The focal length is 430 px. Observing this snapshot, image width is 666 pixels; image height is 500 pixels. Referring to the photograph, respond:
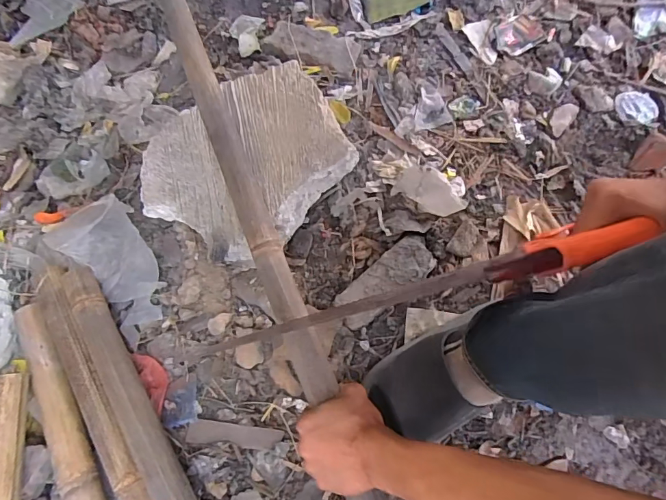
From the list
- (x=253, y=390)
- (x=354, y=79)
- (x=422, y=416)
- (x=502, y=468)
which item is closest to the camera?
(x=502, y=468)

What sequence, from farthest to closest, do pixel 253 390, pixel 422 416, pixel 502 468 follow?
pixel 253 390, pixel 422 416, pixel 502 468

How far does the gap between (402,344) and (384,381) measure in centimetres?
6.4

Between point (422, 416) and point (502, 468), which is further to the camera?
point (422, 416)

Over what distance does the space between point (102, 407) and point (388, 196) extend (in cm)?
48.3

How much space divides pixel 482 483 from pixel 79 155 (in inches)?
28.06

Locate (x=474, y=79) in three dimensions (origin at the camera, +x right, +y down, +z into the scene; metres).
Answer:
(0.240, -0.290, 0.736)

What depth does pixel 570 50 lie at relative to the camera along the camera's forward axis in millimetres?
753

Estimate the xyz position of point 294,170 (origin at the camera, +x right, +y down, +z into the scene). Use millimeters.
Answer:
(-54, -111, 602)

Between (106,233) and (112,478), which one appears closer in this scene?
(112,478)

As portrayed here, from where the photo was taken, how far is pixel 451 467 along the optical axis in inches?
14.41

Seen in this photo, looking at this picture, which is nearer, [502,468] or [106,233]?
[502,468]

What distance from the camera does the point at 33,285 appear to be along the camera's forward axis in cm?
64.8

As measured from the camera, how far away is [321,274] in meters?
0.627

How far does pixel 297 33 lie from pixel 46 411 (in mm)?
682

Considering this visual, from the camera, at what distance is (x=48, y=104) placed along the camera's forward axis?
711 mm

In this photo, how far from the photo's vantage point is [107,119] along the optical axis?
71.1 centimetres

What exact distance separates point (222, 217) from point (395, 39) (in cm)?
45.1

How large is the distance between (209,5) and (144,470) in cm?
75.2

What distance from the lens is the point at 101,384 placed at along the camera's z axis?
0.565 meters

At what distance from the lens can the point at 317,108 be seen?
62.1 cm

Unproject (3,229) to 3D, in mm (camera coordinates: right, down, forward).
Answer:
(-507, -32, 664)

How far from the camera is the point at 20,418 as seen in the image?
54.3 cm
